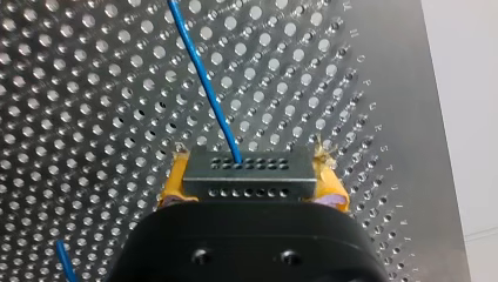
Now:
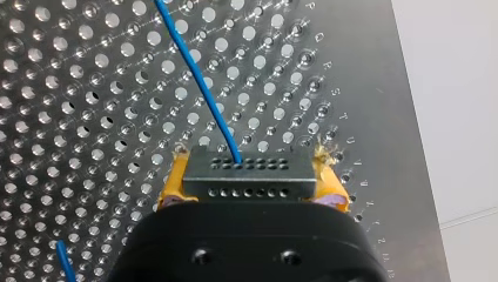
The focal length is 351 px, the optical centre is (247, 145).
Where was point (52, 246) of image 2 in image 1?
hidden
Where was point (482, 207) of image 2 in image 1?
out of view
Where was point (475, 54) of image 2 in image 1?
out of view
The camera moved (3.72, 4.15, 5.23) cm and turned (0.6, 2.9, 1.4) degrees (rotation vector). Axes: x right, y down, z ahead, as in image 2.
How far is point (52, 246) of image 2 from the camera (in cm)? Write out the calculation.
Same point in image 1: hidden, so can't triangulate
Estimated depth ≈ 30.6 cm
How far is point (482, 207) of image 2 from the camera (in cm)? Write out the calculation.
Same point in image 1: out of view, so can't triangulate
Estimated depth ≈ 30.0 cm
